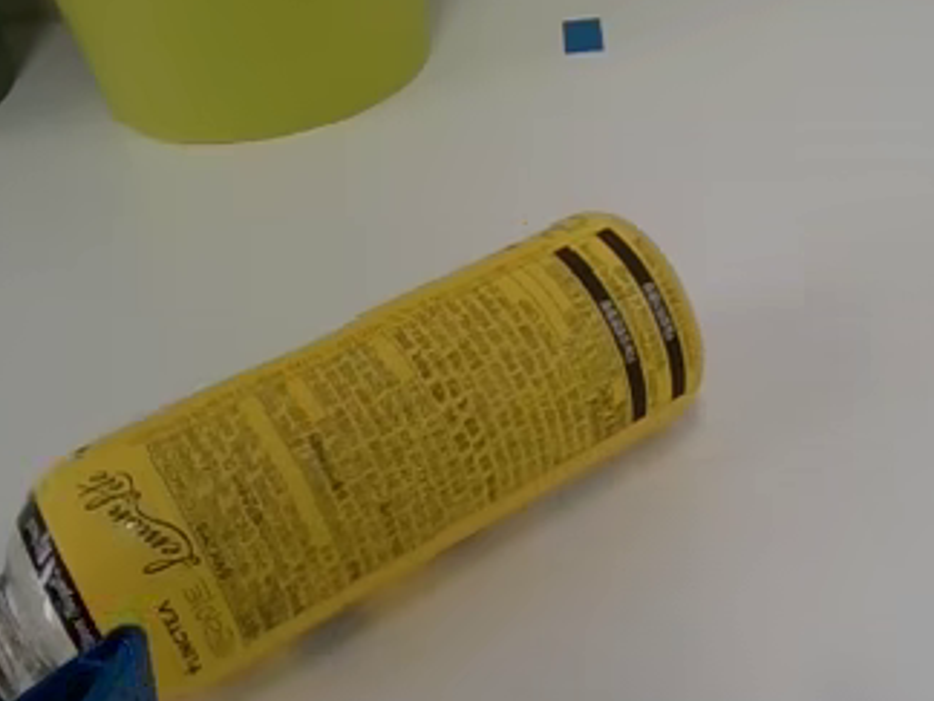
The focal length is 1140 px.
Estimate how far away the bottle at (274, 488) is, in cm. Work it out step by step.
Physical size ≈ 5.9 cm
Edge pixels: (223, 385), (337, 612)
Size in pixels = √((337 - 223)² + (612 - 385)²) = 254 px
Distance from the camera = focal length × physical size / size in pixels = 1140 × 5.9 / 254 = 26.5 cm
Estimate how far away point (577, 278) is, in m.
0.291
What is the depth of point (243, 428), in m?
0.256
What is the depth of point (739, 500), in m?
0.309
